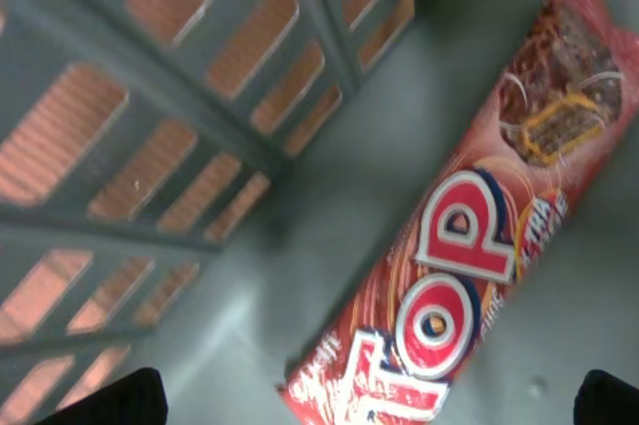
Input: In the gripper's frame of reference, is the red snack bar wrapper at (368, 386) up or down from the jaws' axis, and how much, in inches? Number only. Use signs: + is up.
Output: -1.2
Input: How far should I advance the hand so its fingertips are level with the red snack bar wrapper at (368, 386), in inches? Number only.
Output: 1.3
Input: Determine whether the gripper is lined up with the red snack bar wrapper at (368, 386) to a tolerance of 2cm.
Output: no
